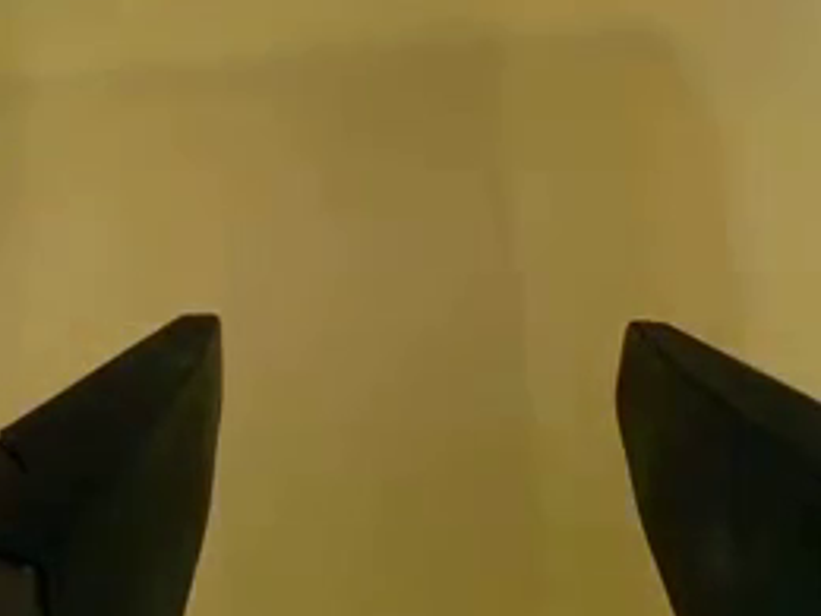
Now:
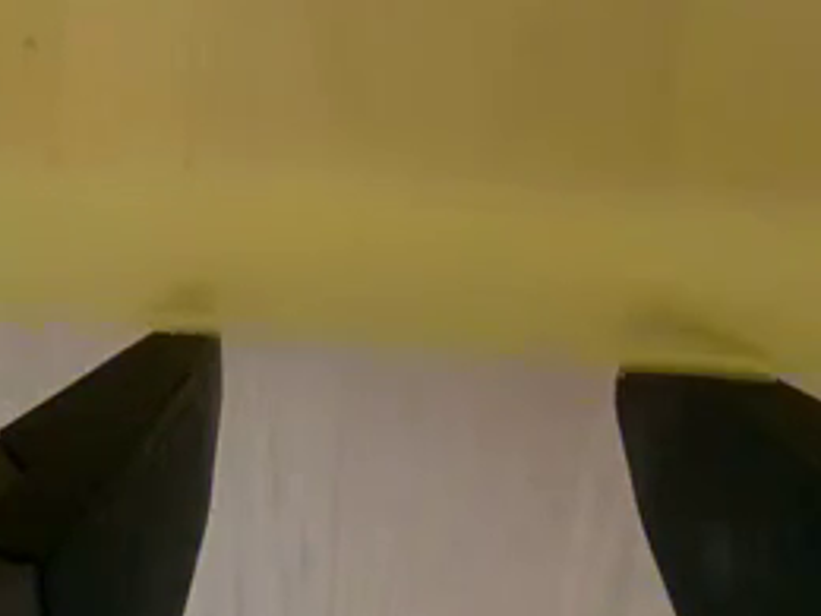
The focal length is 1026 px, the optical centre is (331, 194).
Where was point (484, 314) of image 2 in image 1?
out of view
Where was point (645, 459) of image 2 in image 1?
on the gripper
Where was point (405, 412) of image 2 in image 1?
out of view
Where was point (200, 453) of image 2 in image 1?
on the gripper
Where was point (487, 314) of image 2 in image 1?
out of view
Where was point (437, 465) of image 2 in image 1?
out of view
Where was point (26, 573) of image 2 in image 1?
on the gripper
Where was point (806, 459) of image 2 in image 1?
on the gripper
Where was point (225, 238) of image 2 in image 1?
out of view
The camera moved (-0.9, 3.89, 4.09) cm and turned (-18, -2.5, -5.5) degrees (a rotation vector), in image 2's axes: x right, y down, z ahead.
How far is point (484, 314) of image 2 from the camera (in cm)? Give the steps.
Same point in image 1: out of view, so can't triangulate
Estimated depth ~ 15.7 cm
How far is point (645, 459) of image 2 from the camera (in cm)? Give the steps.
Same point in image 1: it moves with the camera, so can't triangulate
Estimated depth ~ 9.8 cm
